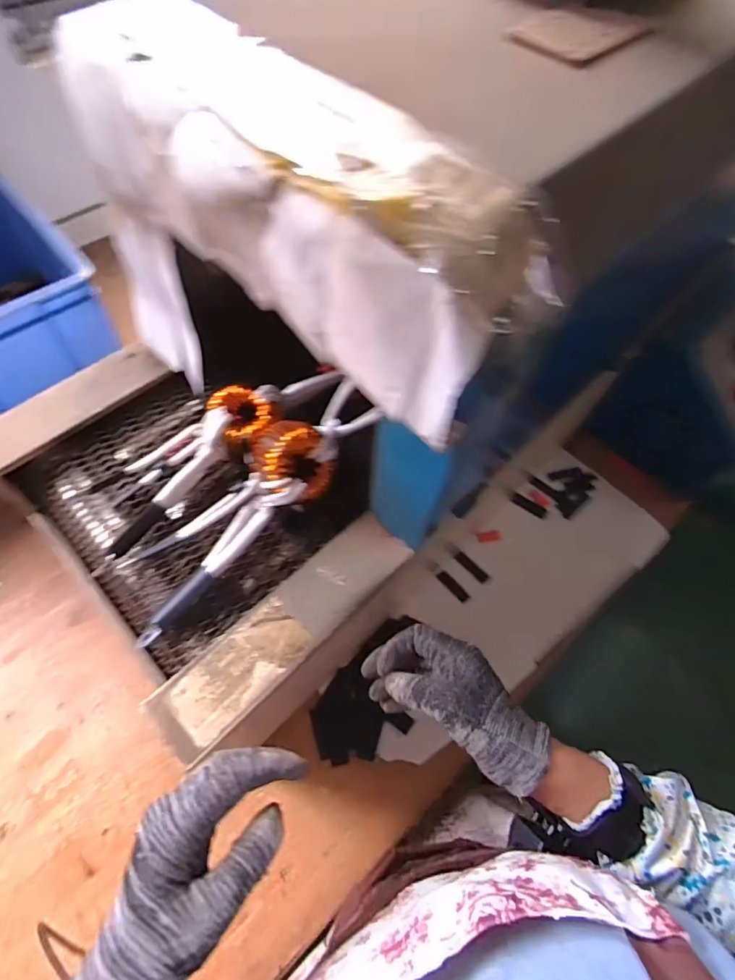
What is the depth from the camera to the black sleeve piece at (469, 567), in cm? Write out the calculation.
Edges: (456, 553), (487, 582)
Physical size parallel to the image plane ≈ 6.5 cm
Size in the image = sqrt((487 - 456)^2 + (582 - 553)^2) = 42 px
Focal length ≈ 480 px
Depth = focal length * physical size / size in the image = 480 * 6.5 / 42 = 74.3 cm
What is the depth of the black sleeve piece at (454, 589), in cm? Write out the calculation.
Edges: (438, 572), (468, 601)
Physical size parallel to the image plane ≈ 6.3 cm
Size in the image = sqrt((468 - 438)^2 + (601 - 572)^2) = 42 px
Depth = focal length * physical size / size in the image = 480 * 6.3 / 42 = 72.0 cm
